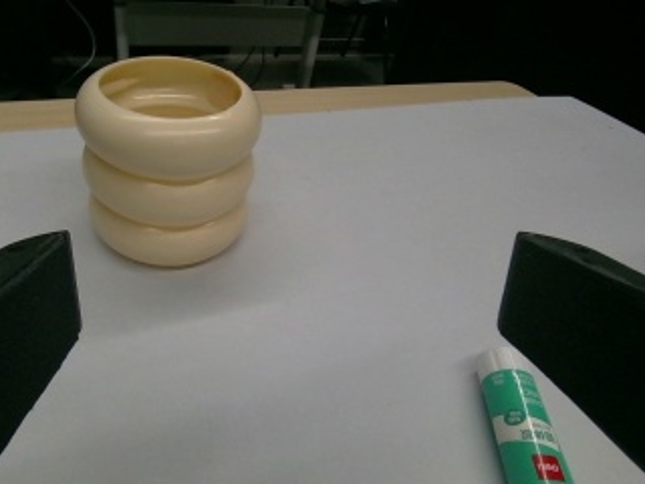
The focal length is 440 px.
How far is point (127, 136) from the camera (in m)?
0.21
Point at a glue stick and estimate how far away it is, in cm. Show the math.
Pixel: (525, 424)
Edge pixels: (492, 432), (545, 411)
Size in the image = sqrt((545 - 492)**2 + (432 - 411)**2) = 57 px
Physical size ~ 2.7 cm
Distance = focal length * physical size / size in the image = 440 * 2.7 / 57 = 20.8 cm
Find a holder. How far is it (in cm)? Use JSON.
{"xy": [168, 164], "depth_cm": 21.7}
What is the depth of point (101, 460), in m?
0.19
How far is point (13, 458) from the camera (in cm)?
18.5
